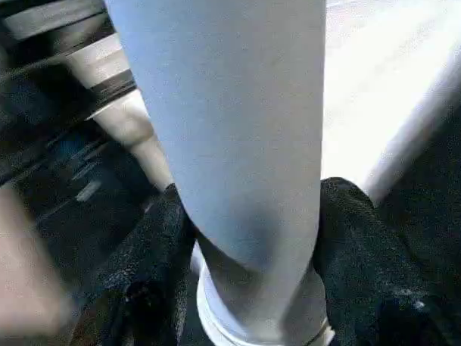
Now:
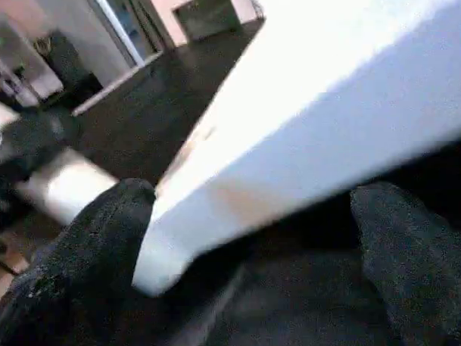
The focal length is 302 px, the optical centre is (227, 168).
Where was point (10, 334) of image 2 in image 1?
on the gripper
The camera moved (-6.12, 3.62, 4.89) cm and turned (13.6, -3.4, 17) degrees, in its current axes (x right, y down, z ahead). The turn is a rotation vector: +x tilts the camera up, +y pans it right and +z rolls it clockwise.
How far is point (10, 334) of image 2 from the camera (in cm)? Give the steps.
In image 1: it moves with the camera, so can't triangulate
Depth by eye ~ 5.2 cm
